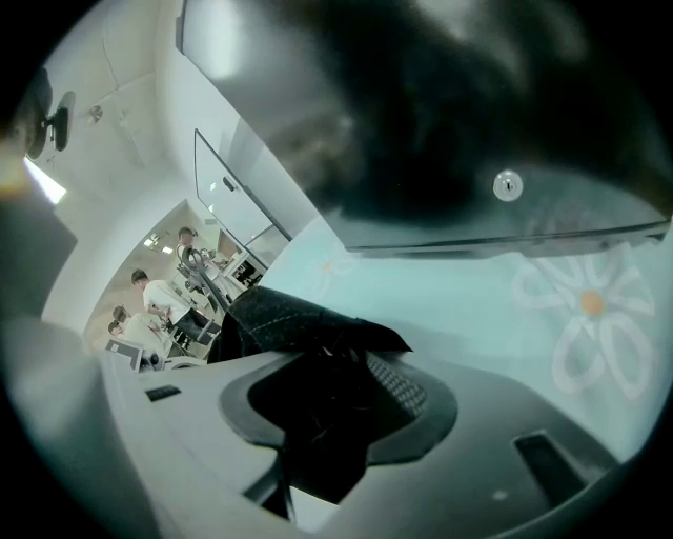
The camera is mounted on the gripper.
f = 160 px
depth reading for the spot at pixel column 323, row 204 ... 19.2 centimetres.
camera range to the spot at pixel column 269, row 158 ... 97.0 centimetres.
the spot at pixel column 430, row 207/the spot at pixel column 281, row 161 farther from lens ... The spot at pixel column 281, row 161.
